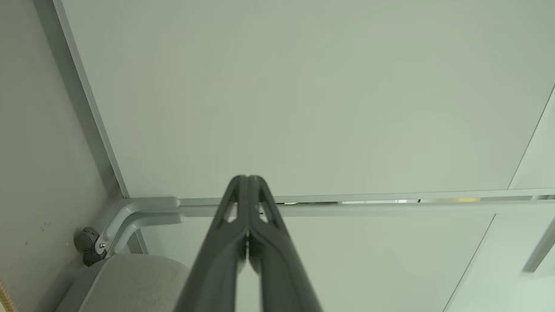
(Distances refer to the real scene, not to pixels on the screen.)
**Can you estimate how far pixel (49, 149) is from pixel (364, 87)?**
Straight line: 30.1 in.

**How far off is pixel (49, 149) from whoever took this picture?**
I'd say 25.0 in.

**In the actual world, pixel (402, 161) is how far from pixel (286, 119)?**
Roughly 13.5 in in a straight line.

**Which has more distance from the camera: pixel (464, 300) or pixel (286, 119)?**
Pixel (464, 300), by depth.

**Who's farther from the camera here, pixel (364, 87) or pixel (402, 161)?**
Looks like pixel (402, 161).

